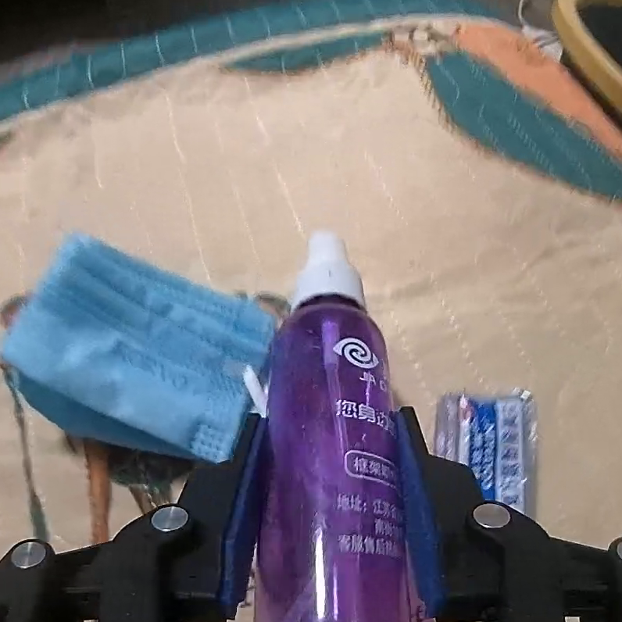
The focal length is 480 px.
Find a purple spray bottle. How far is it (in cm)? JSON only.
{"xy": [334, 465], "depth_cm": 9.2}
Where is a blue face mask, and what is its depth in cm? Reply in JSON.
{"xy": [134, 348], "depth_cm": 12.7}
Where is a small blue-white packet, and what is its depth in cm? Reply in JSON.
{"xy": [486, 445], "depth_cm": 13.0}
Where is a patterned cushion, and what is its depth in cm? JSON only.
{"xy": [490, 230], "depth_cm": 17.8}
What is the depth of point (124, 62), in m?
0.203
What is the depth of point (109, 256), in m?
0.127
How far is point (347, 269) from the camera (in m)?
0.137
